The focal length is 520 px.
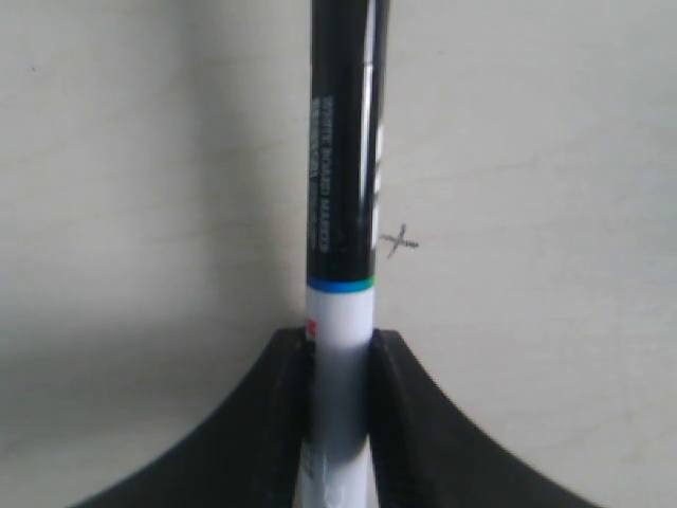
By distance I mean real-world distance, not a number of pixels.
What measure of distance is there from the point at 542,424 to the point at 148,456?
10.0cm

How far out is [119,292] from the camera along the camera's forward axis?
0.127 meters

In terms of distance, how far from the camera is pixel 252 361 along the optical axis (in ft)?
0.426

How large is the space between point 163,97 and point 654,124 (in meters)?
0.114

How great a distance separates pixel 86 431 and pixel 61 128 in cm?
7.4

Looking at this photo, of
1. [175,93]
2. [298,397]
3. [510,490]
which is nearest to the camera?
[510,490]

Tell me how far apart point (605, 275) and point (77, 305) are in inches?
5.05

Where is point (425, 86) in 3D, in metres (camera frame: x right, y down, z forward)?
(0.021, -0.033, 0.121)

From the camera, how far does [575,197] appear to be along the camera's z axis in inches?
4.92

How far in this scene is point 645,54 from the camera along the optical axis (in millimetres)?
121

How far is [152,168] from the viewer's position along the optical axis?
0.123 meters

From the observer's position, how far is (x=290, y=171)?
12.4 cm

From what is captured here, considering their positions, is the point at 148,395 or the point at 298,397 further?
the point at 148,395

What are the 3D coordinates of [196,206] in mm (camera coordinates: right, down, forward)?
(-33, -6, 124)

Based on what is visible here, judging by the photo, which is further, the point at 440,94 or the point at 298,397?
the point at 440,94

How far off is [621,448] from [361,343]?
81mm

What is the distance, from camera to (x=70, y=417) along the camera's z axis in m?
0.131

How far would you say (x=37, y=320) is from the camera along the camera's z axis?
0.418 feet

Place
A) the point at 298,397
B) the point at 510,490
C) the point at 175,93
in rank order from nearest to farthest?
the point at 510,490
the point at 298,397
the point at 175,93

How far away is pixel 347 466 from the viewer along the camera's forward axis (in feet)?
0.352

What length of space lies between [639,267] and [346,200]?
3.12 inches

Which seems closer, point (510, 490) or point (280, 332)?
point (510, 490)

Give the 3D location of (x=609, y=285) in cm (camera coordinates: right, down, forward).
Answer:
(6.7, 1.3, 12.8)
